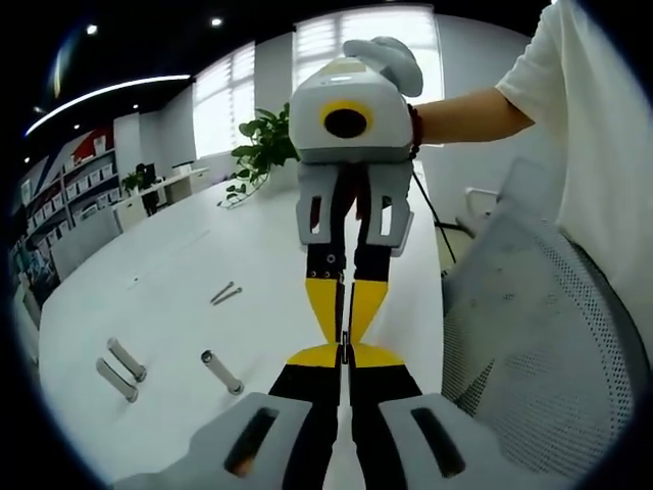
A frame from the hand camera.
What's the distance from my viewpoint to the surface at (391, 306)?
Approx. 27.5 cm.

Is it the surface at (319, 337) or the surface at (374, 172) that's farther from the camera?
The surface at (319, 337).

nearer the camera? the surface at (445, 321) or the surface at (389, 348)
The surface at (389, 348).

